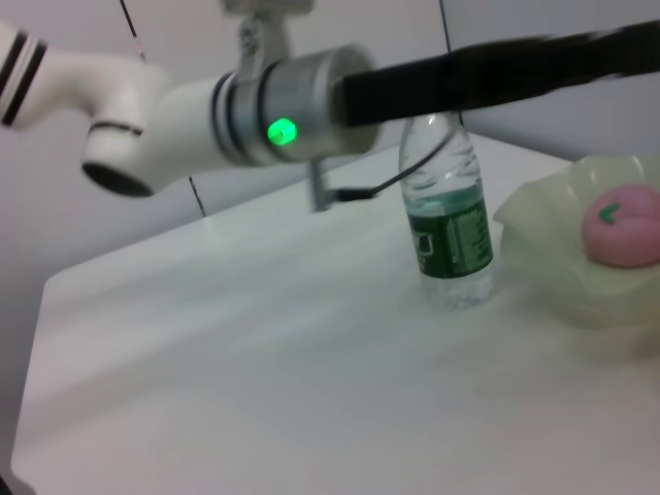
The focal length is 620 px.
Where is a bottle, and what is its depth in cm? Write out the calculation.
Position in the image: (451, 222)
Edge pixels: (407, 216), (485, 204)
Span in pixels = sqrt((485 - 407)^2 + (216 - 204)^2) = 79 px
Actual span ≈ 5.8 cm
Depth = focal length * actual span / span in pixels = 620 * 5.8 / 79 = 45.5 cm
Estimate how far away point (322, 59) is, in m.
0.35
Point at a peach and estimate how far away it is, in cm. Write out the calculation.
Position in the image: (621, 222)
Edge pixels: (620, 186), (620, 267)
Span in pixels = 267 - 186 = 81 px
Actual span ≈ 6.5 cm
Depth = focal length * actual span / span in pixels = 620 * 6.5 / 81 = 49.8 cm
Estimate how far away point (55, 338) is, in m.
0.64
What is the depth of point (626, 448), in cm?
33.6
